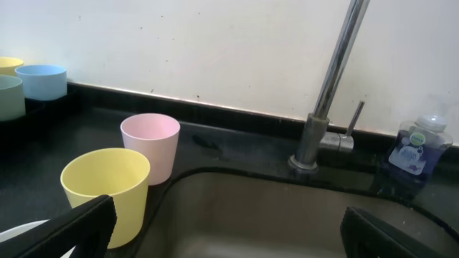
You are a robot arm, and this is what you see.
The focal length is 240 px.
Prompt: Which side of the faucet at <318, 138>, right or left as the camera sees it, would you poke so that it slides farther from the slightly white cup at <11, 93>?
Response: left

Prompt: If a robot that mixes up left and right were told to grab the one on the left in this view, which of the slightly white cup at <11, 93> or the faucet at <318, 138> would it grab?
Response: the faucet

